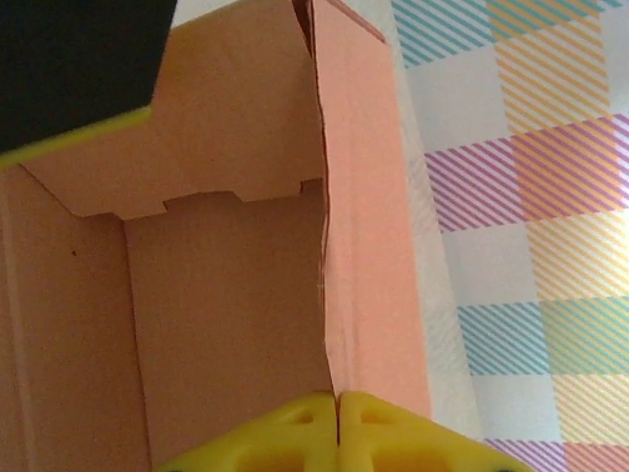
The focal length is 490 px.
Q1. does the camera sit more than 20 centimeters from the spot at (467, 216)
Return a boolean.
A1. true

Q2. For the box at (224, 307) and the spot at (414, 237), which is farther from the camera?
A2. It's the spot at (414, 237).

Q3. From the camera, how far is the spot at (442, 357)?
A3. It's roughly 45.6 centimeters from the lens.

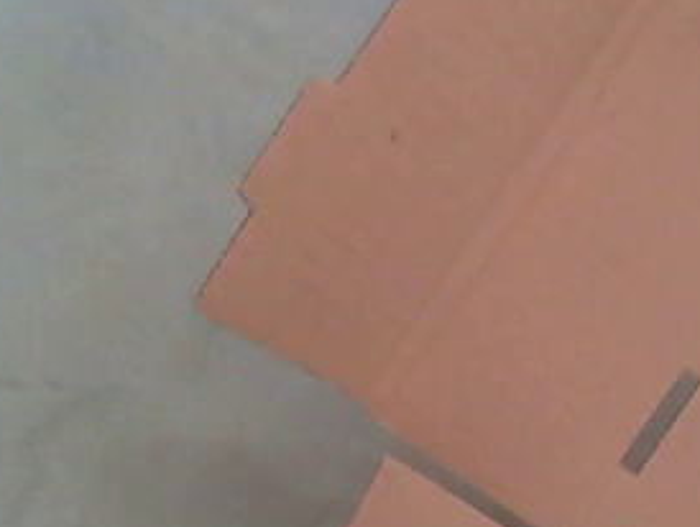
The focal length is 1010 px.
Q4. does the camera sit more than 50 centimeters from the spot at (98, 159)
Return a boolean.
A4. false

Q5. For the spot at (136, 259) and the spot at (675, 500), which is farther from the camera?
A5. It's the spot at (136, 259).

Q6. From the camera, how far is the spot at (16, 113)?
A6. It's roughly 25.9 centimeters from the lens.

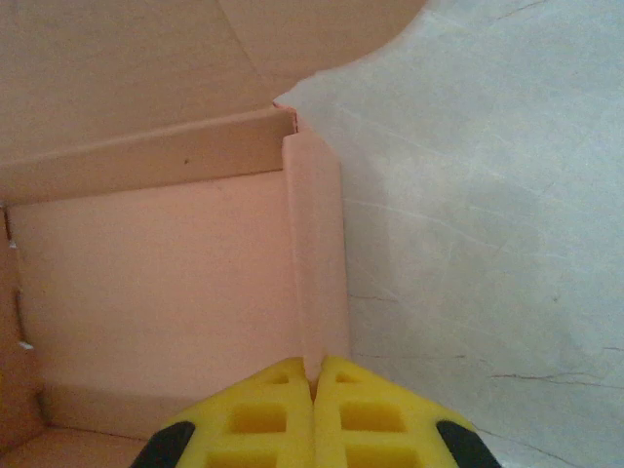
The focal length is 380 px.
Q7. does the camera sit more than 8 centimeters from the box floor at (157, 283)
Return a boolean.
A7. true

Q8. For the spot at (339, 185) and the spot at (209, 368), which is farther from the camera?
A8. It's the spot at (209, 368).

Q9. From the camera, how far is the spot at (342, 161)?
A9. It's roughly 12.0 centimeters from the lens.

